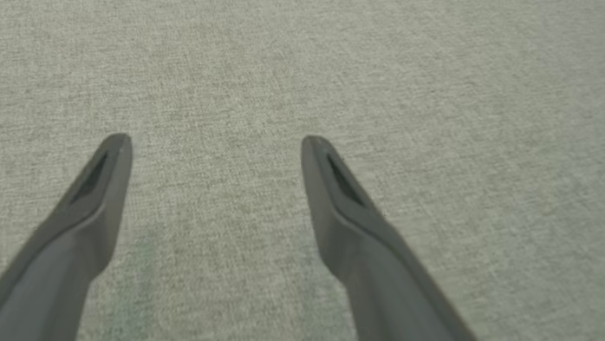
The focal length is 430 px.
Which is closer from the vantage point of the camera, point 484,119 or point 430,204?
point 430,204

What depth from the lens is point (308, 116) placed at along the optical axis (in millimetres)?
170

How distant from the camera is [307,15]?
0.716ft

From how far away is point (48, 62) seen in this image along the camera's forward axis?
15.8cm

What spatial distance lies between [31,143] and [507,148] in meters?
0.178

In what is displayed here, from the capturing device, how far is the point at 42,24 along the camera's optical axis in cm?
17.3

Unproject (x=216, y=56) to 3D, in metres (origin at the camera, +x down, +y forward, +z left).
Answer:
(-0.051, 0.182, 0.037)

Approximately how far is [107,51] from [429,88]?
143 mm

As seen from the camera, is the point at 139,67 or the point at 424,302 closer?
the point at 424,302

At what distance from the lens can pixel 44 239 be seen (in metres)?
0.067

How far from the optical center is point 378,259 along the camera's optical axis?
0.261 ft

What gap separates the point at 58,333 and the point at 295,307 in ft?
0.231

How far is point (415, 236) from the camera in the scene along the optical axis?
0.147 m

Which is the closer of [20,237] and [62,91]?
[20,237]

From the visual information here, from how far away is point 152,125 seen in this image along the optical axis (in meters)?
0.149

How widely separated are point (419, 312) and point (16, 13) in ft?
0.691

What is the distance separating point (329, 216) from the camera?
8.9cm

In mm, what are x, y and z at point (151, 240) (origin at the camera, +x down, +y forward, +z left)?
(21, 123, 45)

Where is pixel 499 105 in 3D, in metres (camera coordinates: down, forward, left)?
(-0.029, 0.199, -0.082)

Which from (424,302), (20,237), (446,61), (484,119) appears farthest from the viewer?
(446,61)

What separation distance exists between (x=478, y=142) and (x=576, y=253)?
4.8 centimetres

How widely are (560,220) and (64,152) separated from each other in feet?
0.564

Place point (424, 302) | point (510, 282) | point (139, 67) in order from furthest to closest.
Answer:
point (139, 67) → point (510, 282) → point (424, 302)
